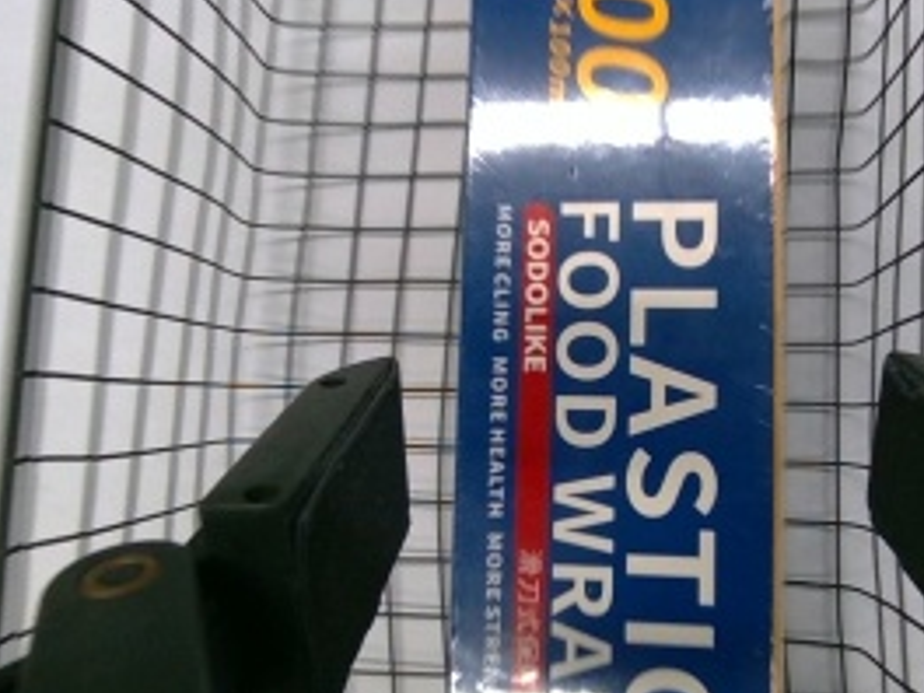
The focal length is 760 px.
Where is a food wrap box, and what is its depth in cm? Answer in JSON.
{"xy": [621, 372], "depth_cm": 11.9}
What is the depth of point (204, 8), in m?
0.20
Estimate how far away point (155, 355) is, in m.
0.20
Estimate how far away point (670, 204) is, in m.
0.12
